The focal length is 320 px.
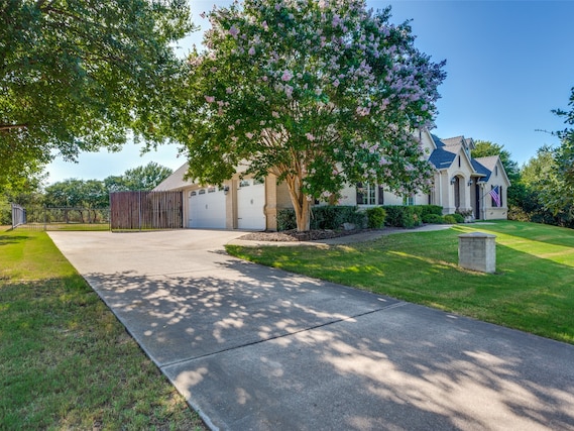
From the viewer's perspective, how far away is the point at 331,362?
3.05 metres

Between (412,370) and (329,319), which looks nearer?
(412,370)

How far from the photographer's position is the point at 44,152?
916cm

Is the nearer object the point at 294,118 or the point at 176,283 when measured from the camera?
the point at 176,283

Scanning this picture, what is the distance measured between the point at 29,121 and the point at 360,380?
29.1ft

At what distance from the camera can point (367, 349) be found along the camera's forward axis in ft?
11.0

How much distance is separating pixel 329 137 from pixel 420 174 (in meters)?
3.19

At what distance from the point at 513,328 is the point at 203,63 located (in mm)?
9606

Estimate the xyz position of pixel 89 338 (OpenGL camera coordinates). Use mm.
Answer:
(-2170, -1349, -3433)

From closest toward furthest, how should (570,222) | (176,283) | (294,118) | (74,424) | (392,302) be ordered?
(74,424)
(392,302)
(176,283)
(294,118)
(570,222)

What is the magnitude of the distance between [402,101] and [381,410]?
8.66 meters

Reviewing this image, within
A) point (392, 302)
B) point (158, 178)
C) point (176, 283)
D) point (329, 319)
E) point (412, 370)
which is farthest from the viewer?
point (158, 178)

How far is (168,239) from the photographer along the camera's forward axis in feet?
46.9

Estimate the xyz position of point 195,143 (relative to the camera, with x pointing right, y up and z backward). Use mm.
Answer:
(-2852, 2222, -9815)

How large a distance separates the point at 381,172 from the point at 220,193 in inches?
498

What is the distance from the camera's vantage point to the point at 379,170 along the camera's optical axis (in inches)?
373

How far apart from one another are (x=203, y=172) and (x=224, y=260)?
3.97m

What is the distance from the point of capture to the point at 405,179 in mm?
10020

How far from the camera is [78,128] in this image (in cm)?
842

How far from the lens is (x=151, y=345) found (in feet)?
10.8

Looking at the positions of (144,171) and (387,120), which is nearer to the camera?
(387,120)

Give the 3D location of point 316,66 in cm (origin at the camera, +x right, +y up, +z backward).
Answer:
(87, 446, -957)

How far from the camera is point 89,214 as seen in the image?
115 ft
